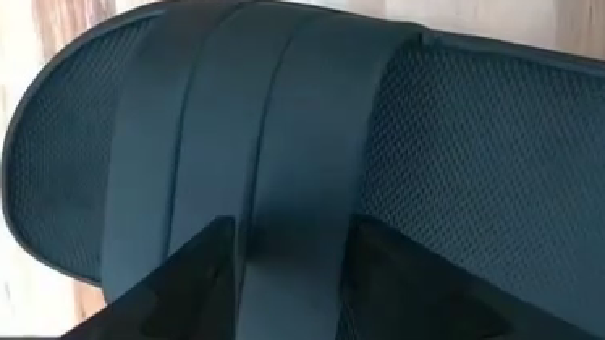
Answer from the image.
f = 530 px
The arm must reach the black slide @ (280, 115), starting from the ribbed black rubber @ (563, 165); which direction across the image is that, right or left? -> Left.
Turning the picture a quarter turn clockwise, is the black slide @ (280, 115) then above or below the ribbed black rubber @ (563, 165)? -> Above.
